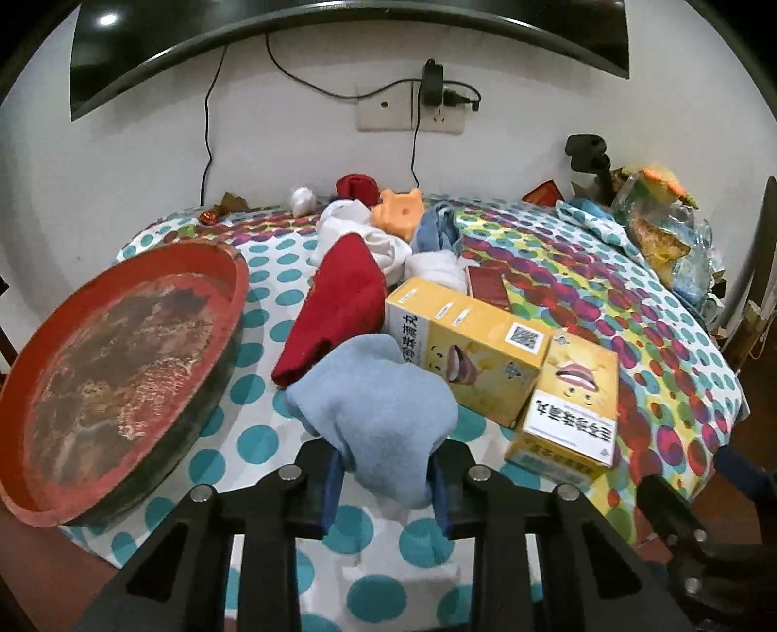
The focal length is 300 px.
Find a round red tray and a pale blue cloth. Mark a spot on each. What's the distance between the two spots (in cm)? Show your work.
Round red tray: at (158, 352), depth ≈ 19.7 cm
Pale blue cloth: at (384, 411), depth ≈ 8.8 cm
Gap across the image ≈ 18.9 cm
Depth gap = 19.7 - 8.8 = 10.9 cm
Distance = √(gap across the image² + depth gap²) = √(18.9² + 10.9²) = 21.8 cm
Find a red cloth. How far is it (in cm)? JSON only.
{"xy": [344, 304], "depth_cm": 16.6}
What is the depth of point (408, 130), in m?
0.394
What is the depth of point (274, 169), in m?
0.424
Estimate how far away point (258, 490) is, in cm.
6.5
